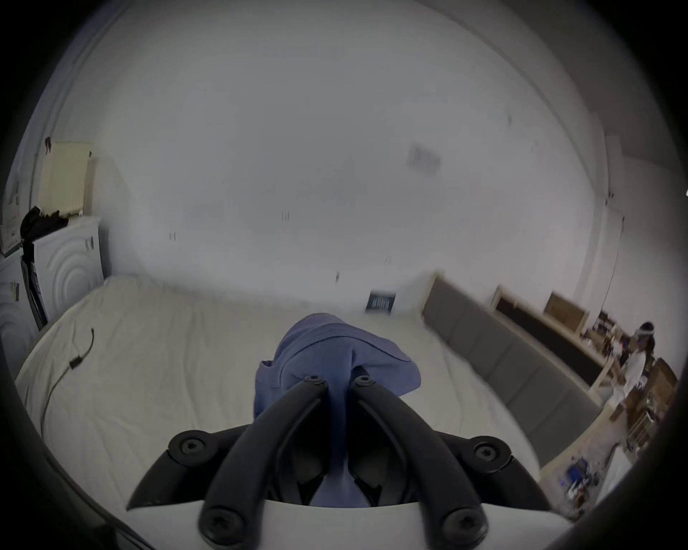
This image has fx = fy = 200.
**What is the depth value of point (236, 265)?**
99.5 centimetres

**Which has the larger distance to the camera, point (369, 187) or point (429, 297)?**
point (429, 297)

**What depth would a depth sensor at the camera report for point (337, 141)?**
88.1 centimetres

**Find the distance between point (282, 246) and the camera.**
101.6 centimetres

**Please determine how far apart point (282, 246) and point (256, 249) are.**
13.7 centimetres

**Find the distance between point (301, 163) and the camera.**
89.0 centimetres

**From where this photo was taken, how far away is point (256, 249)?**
99.3 centimetres

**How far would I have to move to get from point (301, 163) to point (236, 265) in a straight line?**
62.7 centimetres

